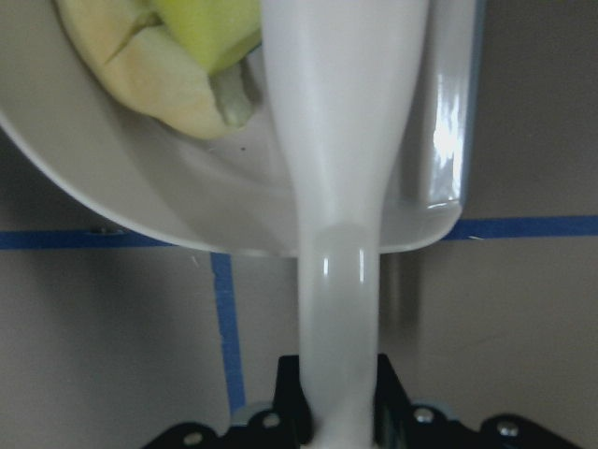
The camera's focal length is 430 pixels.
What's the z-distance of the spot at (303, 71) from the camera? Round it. ~11 centimetres
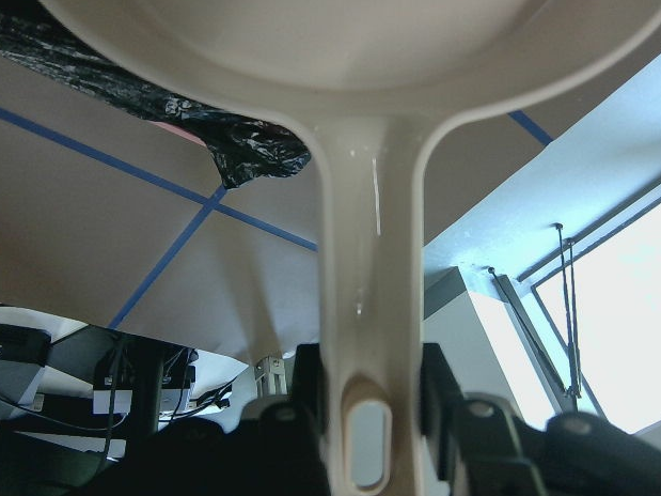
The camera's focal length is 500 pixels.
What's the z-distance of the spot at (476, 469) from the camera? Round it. ~8 centimetres
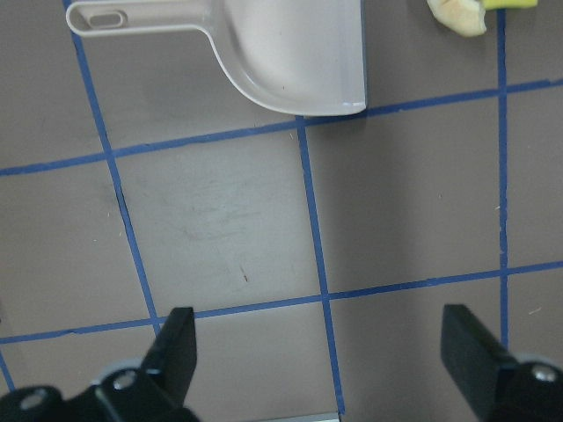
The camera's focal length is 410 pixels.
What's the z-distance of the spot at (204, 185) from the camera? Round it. ~52 centimetres
